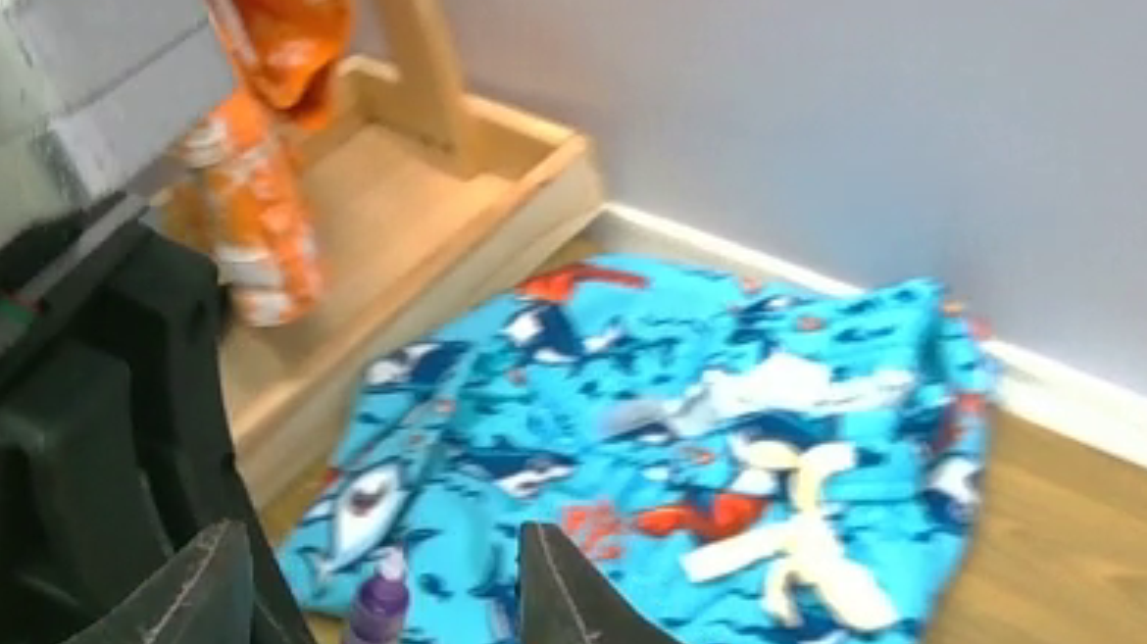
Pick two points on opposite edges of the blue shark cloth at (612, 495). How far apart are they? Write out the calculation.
Actual span ~ 30.4 cm
Opposite edges: (332, 470), (970, 527)
Span in the image = sqrt((970 - 332)**2 + (527 - 470)**2) = 641 px
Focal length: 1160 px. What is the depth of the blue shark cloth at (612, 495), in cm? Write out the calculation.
Depth = focal length * actual span / span in the image = 1160 * 30.4 / 641 = 55.0 cm
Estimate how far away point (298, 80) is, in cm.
60.4
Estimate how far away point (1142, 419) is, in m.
0.541
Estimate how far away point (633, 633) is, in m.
0.104
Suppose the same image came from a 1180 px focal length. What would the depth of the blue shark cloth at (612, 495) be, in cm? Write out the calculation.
Depth = focal length * actual span / span in the image = 1180 * 30.4 / 641 = 56.0 cm
